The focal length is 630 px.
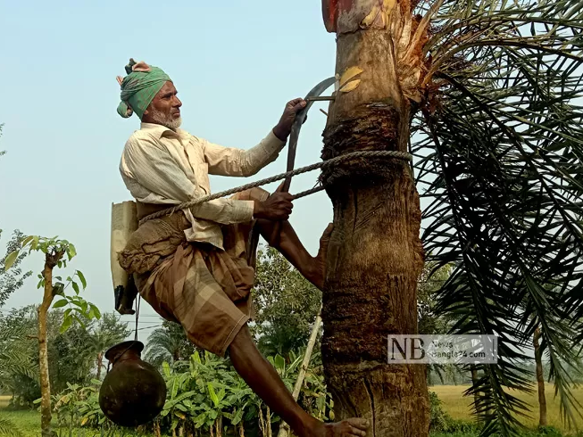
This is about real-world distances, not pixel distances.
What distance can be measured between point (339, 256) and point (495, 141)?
177 cm

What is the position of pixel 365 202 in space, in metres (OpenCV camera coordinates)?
(0.29, -0.06, 2.43)

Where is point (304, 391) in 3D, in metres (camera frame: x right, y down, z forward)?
(0.17, 2.14, 7.74)

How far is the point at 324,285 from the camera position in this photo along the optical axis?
2457 mm

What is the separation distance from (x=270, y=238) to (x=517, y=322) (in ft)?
5.43

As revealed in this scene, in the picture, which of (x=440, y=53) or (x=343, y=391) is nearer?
(x=343, y=391)

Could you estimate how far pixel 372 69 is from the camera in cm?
252

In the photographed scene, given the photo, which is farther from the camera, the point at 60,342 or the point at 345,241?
the point at 60,342

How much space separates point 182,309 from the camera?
261 centimetres

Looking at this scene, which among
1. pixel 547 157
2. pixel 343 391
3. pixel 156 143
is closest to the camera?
pixel 343 391

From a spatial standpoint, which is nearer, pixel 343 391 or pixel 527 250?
pixel 343 391

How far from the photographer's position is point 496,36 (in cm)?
343

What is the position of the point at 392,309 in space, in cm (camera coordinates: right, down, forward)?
(36, 33, 225)

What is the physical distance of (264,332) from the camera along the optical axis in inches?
449

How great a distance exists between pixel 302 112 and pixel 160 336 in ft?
40.6

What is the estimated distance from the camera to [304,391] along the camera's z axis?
7733 millimetres

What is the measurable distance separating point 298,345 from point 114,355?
28.2ft

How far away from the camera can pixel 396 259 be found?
2.31 meters

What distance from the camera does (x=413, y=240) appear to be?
2.42 metres

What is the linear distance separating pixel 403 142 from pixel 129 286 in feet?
4.98

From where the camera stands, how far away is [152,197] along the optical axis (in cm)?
280

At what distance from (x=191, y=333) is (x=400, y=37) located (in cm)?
152

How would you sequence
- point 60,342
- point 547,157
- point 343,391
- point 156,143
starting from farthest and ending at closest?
point 60,342 → point 547,157 → point 156,143 → point 343,391
